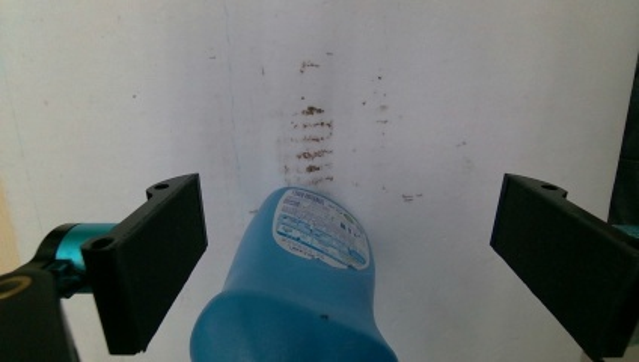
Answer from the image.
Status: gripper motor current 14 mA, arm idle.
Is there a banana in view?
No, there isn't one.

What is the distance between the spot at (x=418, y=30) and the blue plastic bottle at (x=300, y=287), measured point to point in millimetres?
202 mm

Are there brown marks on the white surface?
Yes, there are brown marks on the white surface.

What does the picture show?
A blue plastic bottle with a label lies on a marked white surface between two black gripper jaws.

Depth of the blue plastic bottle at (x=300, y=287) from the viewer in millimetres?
127 mm

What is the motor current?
The gripper motor current is 14 mA.

